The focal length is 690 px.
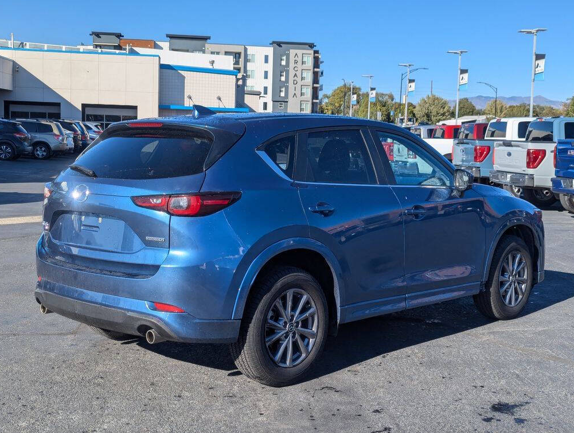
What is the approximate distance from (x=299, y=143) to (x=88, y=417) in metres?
2.27

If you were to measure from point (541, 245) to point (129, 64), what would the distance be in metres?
52.6

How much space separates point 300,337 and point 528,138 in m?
15.3

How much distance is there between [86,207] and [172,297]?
35.1 inches

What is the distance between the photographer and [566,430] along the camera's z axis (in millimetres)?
4045

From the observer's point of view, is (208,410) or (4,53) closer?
(208,410)

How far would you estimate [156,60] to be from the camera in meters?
55.9

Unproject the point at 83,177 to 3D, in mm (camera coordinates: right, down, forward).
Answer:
(-1372, -261, 4626)

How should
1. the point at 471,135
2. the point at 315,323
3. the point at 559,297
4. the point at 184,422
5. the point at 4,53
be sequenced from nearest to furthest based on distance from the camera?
the point at 184,422
the point at 315,323
the point at 559,297
the point at 471,135
the point at 4,53

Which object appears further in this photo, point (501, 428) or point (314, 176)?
point (314, 176)

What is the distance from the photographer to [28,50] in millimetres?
53368

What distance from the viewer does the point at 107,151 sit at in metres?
4.78

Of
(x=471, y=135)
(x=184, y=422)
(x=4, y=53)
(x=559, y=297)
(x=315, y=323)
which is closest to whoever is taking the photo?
(x=184, y=422)

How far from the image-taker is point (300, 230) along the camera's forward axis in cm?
455

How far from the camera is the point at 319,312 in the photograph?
4800mm

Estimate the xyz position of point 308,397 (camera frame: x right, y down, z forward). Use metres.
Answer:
(0.14, 1.19, 4.49)

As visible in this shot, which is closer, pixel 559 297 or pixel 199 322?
pixel 199 322

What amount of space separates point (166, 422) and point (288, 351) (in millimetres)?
1003

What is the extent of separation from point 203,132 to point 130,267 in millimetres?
990

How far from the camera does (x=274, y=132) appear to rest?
4.76m

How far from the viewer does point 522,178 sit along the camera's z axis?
654 inches

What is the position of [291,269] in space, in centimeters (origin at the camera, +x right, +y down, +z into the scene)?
(3, 35, 461)

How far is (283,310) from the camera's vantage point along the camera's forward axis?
15.1 feet
